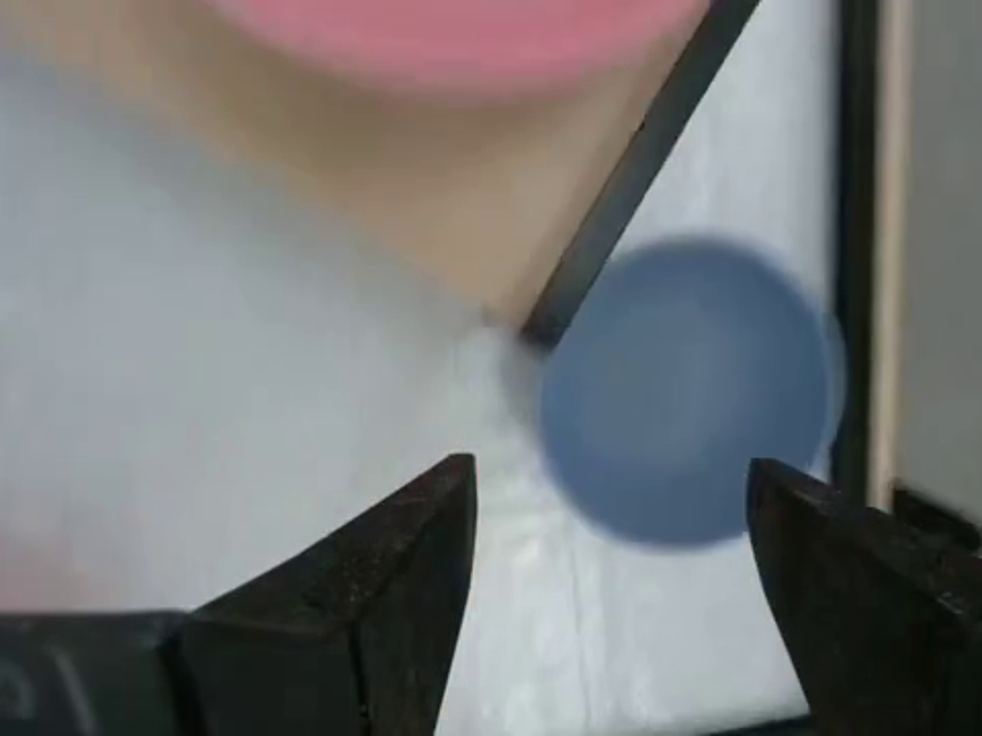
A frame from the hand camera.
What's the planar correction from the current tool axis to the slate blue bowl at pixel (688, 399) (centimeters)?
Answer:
It's 7.4 cm right and 10.0 cm down in the gripper's frame.
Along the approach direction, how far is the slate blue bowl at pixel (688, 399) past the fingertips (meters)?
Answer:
Around 0.270 m to go.
